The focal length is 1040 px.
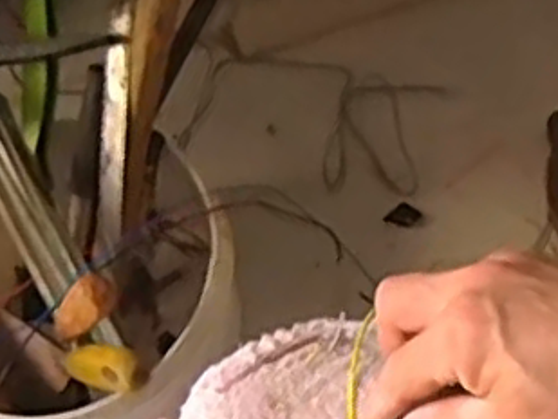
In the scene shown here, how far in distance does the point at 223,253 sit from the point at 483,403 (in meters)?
0.38

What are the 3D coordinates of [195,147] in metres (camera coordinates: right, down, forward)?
(-0.075, -0.057, 0.959)

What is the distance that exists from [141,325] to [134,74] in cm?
24.4

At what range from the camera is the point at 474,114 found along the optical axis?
0.92m

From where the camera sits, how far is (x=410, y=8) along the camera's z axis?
973mm

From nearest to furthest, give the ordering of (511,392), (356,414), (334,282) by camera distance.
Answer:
(511,392) < (356,414) < (334,282)

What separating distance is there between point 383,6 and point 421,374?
0.60 metres

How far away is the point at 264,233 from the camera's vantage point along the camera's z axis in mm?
880

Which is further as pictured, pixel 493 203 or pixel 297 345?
pixel 493 203

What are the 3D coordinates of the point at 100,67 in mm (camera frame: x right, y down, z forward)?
(-128, -102, 758)

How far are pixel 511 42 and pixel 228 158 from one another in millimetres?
290

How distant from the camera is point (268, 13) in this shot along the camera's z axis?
941 mm

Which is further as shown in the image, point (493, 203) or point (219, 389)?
point (493, 203)

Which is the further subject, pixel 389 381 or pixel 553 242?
pixel 553 242

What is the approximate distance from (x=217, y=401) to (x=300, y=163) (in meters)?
0.43

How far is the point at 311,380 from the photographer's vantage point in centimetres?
50.7

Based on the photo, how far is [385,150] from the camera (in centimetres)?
91.4

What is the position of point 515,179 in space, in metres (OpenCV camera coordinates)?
(0.206, -0.025, 0.893)

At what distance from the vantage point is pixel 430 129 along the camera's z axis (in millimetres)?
913

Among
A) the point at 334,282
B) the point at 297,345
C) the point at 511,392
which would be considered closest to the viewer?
the point at 511,392

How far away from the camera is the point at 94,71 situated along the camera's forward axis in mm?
761

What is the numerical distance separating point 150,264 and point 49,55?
222 millimetres

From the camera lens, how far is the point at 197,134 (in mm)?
974
